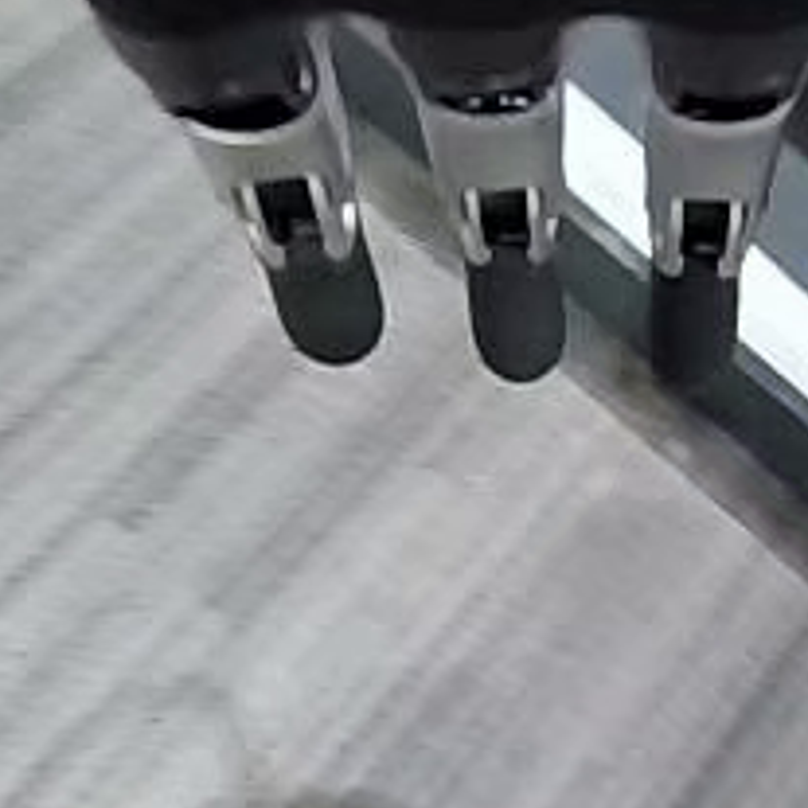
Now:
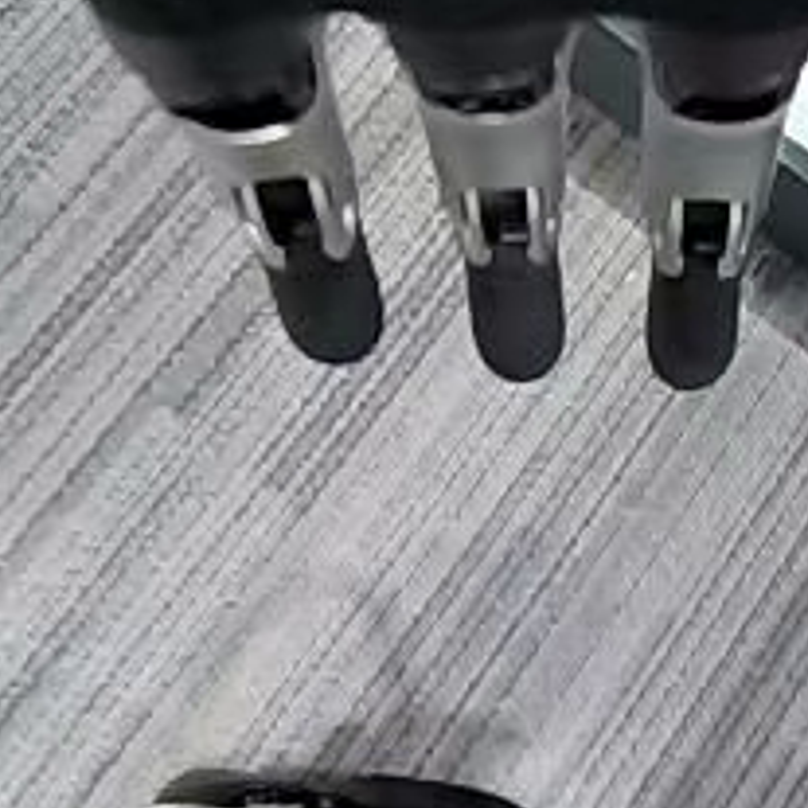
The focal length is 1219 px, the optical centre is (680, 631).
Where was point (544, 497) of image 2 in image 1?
[478, 637]
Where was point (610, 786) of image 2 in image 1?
out of view
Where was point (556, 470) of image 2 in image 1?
[491, 611]
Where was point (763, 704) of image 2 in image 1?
out of view
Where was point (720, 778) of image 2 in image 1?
out of view
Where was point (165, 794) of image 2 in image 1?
out of view
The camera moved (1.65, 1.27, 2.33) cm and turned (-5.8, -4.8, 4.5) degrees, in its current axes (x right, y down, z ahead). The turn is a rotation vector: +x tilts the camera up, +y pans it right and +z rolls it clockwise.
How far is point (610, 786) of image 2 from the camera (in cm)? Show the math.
Same point in image 1: out of view, so can't triangulate
Depth ≈ 61.7 cm
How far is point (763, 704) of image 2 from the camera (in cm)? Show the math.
Same point in image 1: out of view, so can't triangulate
Depth ≈ 64.2 cm
